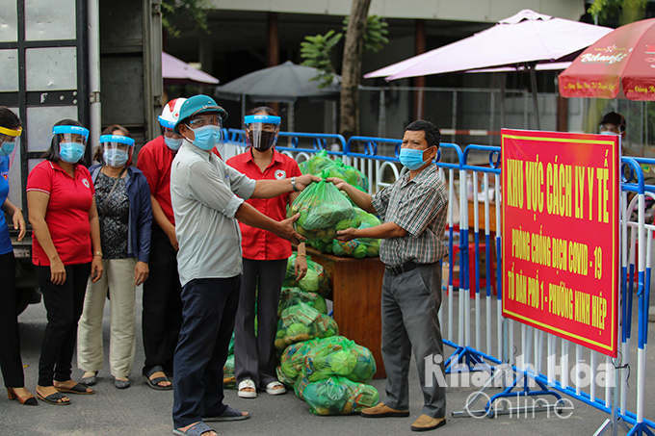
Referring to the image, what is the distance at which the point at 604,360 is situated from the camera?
5.47 metres

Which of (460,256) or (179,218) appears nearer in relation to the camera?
(179,218)

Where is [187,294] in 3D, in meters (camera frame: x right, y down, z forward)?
(-0.86, 0.47, 4.17)

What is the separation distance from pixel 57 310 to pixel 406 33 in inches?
949

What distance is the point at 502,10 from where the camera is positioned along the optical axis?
22672mm

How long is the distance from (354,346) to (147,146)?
85.5 inches

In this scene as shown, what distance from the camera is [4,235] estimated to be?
453cm

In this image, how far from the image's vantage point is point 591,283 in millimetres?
3889

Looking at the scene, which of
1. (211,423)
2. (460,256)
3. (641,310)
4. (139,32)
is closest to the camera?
(641,310)

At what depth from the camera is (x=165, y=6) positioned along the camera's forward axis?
1571 centimetres

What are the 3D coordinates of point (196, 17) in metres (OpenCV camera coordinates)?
(-3.45, -5.30, 17.98)

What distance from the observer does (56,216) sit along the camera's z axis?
4656 millimetres

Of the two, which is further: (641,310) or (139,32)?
(139,32)

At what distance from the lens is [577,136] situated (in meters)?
3.93

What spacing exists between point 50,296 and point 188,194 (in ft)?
4.55

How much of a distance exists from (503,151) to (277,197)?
1.63m

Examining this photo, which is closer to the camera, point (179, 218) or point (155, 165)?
point (179, 218)

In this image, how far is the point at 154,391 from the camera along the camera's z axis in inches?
198

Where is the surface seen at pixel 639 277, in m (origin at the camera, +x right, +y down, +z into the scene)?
(1.70, 0.33, 3.71)

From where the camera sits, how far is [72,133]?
4.72 meters

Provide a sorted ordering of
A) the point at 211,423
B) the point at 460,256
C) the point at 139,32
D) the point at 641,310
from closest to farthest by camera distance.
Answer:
1. the point at 641,310
2. the point at 211,423
3. the point at 460,256
4. the point at 139,32

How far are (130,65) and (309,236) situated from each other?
10.5 feet

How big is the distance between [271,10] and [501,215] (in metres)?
16.9
